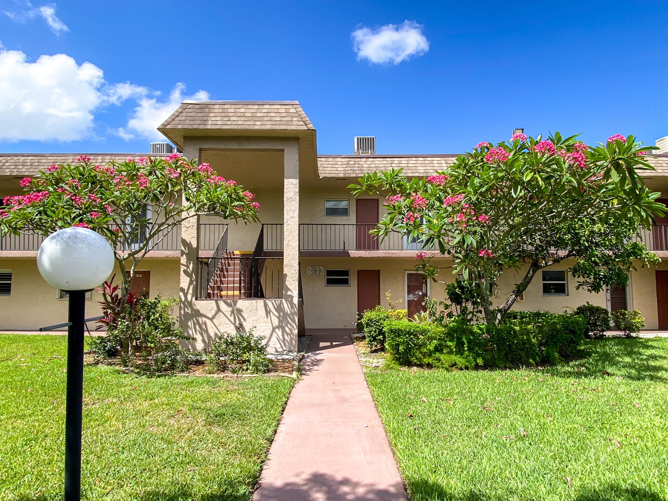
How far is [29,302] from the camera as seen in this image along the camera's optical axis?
1422 cm

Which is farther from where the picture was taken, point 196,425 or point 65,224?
point 65,224

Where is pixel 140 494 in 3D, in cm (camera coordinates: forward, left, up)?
(319, 164, -207)

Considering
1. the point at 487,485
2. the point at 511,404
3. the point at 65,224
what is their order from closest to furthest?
1. the point at 487,485
2. the point at 511,404
3. the point at 65,224

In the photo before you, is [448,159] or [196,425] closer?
[196,425]

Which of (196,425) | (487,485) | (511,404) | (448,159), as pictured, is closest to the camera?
(487,485)

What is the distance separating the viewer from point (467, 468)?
11.9 feet

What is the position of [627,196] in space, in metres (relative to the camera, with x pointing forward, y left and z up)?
(6.40, -4.94, 0.91)

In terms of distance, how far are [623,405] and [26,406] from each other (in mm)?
8600

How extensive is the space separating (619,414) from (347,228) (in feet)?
35.2

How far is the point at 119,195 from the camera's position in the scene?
7.42 m

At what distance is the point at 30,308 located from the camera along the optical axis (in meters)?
14.2

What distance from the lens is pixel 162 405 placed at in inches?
216

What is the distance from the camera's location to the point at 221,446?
411 cm

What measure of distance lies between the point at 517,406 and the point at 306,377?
12.4 feet

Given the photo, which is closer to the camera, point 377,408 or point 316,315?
point 377,408

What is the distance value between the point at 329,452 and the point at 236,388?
2.75 meters

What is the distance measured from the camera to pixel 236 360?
8.00 m

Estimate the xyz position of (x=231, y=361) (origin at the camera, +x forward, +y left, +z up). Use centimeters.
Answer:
(796, 216, -233)

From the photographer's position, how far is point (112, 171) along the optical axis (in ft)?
26.2

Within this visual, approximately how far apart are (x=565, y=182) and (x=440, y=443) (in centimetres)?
487

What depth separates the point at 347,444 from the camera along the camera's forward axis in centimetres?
433

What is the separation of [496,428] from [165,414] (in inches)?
169
